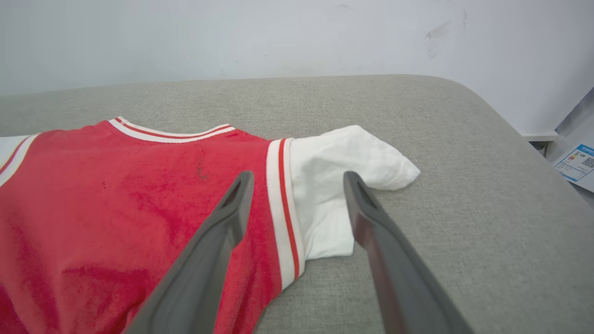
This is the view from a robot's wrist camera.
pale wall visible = yes
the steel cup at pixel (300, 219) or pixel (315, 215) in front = no steel cup in view
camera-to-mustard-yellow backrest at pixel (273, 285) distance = no mustard-yellow backrest in view
